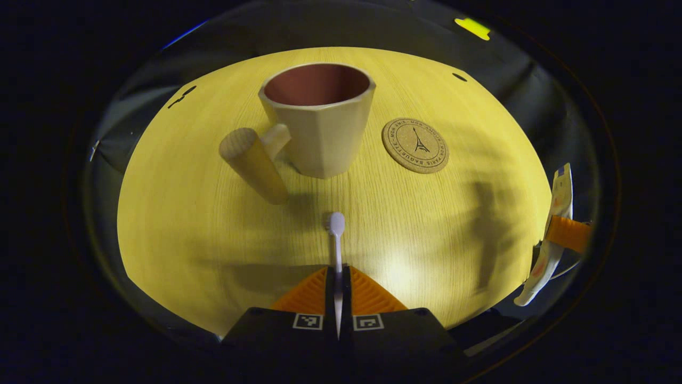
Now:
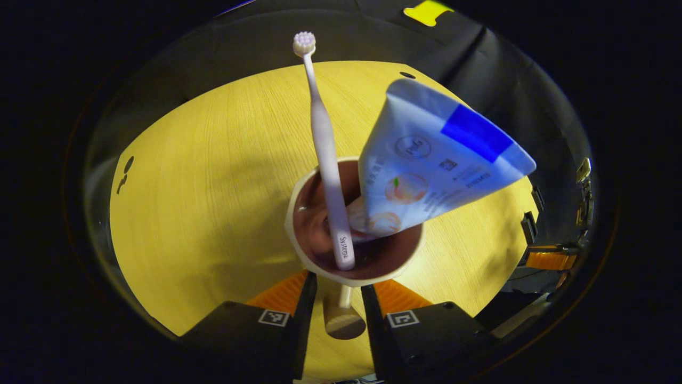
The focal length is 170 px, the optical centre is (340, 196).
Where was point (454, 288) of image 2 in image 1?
[425, 264]
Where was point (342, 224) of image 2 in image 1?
moved
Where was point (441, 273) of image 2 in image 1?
[414, 231]
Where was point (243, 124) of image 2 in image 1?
hidden
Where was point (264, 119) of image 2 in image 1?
hidden
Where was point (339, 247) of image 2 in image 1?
moved
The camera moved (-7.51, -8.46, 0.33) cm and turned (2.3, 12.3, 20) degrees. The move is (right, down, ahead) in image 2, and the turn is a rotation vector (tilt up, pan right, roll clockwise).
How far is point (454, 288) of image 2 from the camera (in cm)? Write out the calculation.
Same point in image 1: (425, 264)
Lens distortion: too large to triangulate
Depth by eye ≈ 15.6 cm
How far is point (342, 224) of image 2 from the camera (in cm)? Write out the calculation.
Same point in image 1: it moved, so can't triangulate
Depth by eye ≈ 8.3 cm
